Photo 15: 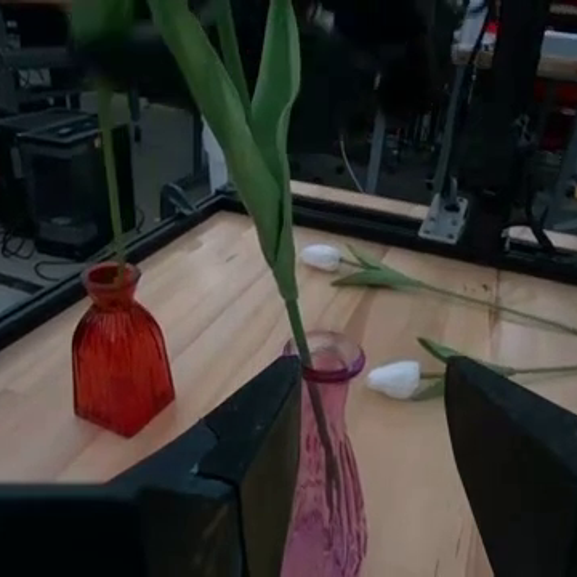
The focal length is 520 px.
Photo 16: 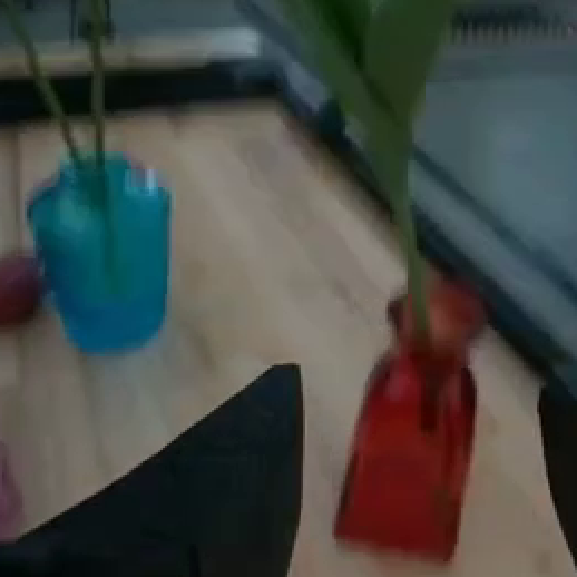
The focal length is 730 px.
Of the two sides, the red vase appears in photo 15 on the left.
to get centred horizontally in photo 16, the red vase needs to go left.
